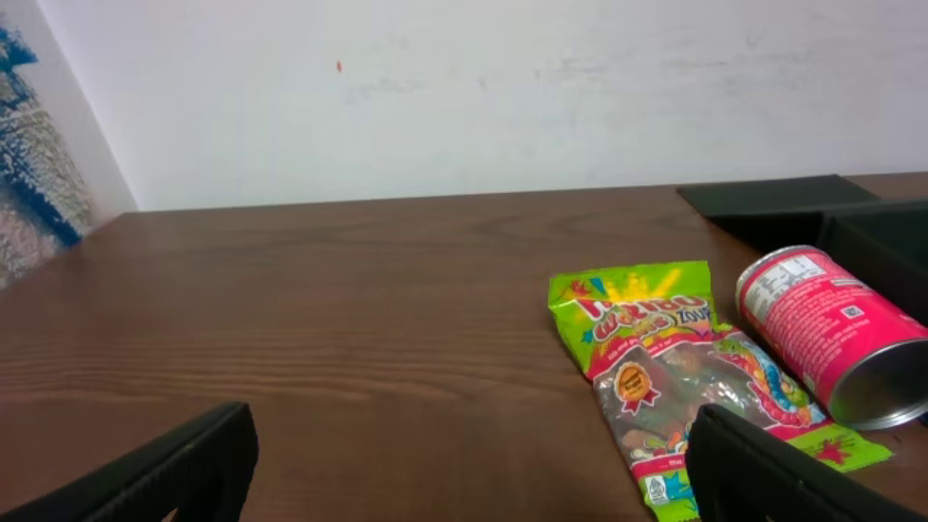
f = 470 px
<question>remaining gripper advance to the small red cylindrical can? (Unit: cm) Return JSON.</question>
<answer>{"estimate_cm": 13.9}</answer>
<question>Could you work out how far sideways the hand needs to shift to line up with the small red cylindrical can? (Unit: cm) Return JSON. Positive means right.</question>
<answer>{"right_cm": 21.1}</answer>
